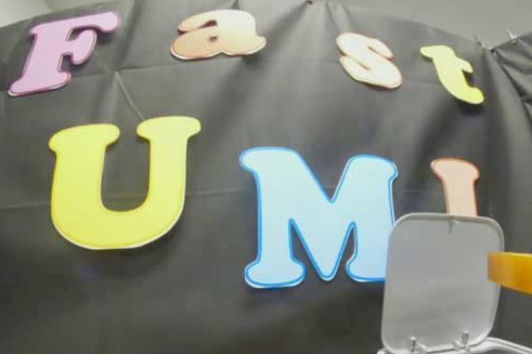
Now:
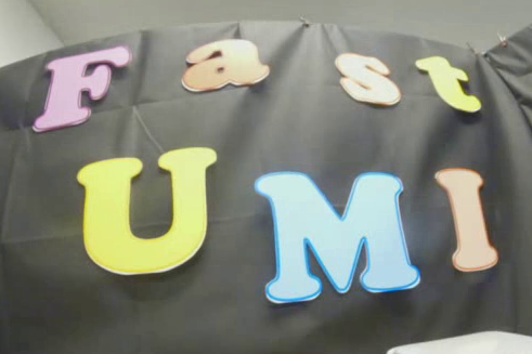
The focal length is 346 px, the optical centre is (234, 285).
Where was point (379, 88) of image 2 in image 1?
[381, 70]
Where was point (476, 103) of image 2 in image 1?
[479, 95]
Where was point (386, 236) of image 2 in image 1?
[376, 222]
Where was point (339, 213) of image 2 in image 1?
[329, 195]
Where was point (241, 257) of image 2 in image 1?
[220, 235]
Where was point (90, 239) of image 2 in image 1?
[58, 209]
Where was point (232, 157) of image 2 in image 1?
[217, 129]
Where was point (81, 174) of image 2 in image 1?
[54, 140]
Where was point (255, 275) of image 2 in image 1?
[234, 256]
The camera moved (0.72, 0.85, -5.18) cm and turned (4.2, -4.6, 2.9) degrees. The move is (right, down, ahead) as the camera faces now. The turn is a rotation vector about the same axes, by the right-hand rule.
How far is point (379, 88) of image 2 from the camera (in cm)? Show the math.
Same point in image 1: (381, 70)
Lens distortion: too large to triangulate
Estimated depth ≈ 71.7 cm
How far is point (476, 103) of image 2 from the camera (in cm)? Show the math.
Same point in image 1: (479, 95)
Lens distortion: too large to triangulate
Estimated depth ≈ 70.4 cm
